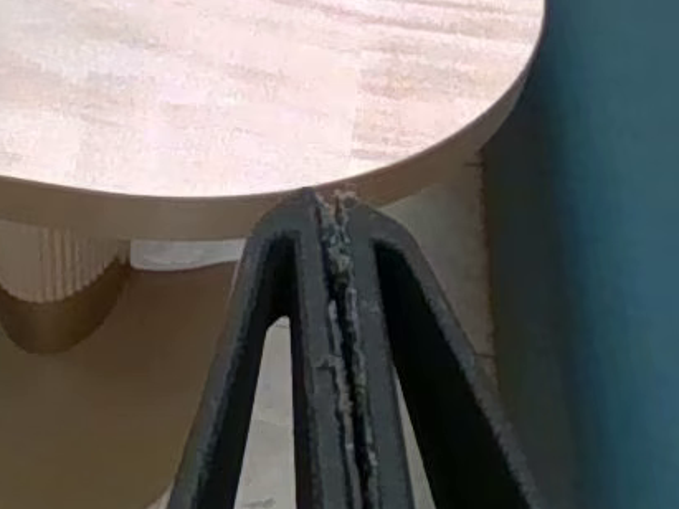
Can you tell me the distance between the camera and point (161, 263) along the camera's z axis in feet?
4.06

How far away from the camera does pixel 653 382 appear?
2.316 feet

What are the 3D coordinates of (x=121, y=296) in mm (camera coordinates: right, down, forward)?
(-251, 48, 1202)

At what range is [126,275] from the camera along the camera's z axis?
120.9 cm

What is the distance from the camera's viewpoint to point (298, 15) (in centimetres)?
39.1

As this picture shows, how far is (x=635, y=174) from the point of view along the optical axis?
83.9 cm

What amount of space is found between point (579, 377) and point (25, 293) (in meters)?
0.60

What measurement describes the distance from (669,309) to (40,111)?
20.81 inches

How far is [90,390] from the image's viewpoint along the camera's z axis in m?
1.12

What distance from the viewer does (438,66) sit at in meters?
0.38

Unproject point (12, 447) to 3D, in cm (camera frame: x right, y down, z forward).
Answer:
(-33.5, 19.6, 105.8)

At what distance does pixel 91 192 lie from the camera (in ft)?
1.04

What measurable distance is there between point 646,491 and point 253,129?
1.362 feet

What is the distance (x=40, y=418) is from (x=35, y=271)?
0.511 feet

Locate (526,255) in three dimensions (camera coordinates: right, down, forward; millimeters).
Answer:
(154, 1, 925)

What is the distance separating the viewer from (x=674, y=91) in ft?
3.01
